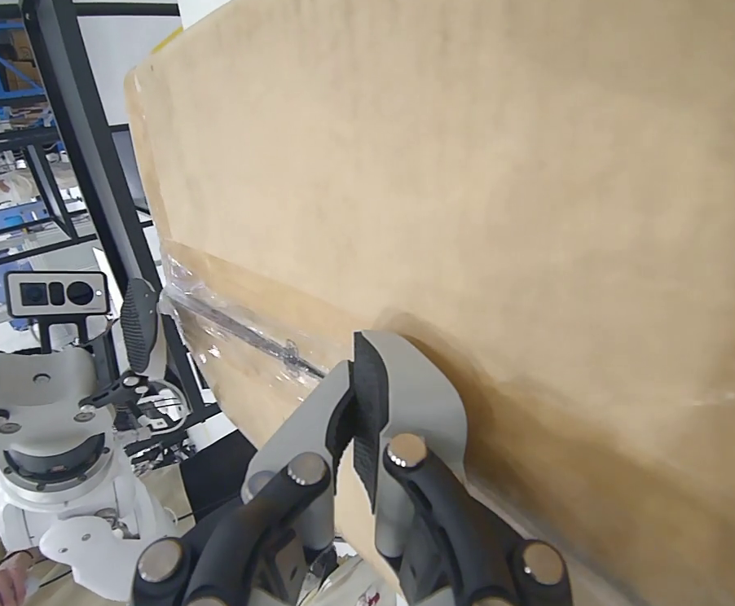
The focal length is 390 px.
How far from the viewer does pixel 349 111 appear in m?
0.108

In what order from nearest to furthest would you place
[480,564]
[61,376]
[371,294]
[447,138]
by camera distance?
[480,564], [447,138], [371,294], [61,376]

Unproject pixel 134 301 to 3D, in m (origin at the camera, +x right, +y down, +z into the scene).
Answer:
(-0.140, 0.002, 0.230)

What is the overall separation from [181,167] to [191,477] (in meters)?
0.772

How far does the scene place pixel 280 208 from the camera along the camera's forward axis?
0.149m

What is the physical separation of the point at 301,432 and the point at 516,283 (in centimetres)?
6.1

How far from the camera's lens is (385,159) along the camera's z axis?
0.344ft

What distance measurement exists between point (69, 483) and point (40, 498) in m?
0.021

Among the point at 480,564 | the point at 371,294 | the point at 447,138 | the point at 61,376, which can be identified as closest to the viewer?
the point at 480,564

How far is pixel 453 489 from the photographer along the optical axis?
7.4cm

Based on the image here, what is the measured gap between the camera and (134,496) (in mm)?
341

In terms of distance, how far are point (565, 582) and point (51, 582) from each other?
38.03 inches

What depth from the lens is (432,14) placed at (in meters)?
0.083

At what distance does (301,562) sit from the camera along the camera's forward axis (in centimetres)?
7.9

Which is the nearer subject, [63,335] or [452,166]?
[452,166]

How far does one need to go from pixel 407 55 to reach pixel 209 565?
0.108 metres

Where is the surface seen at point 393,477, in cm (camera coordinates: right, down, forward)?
(0.5, 3.7, 7.8)

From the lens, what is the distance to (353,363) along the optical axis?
0.114 meters

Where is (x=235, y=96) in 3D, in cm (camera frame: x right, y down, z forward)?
(-4.8, -7.3, 14.6)

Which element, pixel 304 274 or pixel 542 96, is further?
pixel 304 274

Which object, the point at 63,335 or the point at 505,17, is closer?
the point at 505,17

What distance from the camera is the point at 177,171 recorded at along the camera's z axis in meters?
0.209

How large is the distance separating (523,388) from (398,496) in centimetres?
4.1
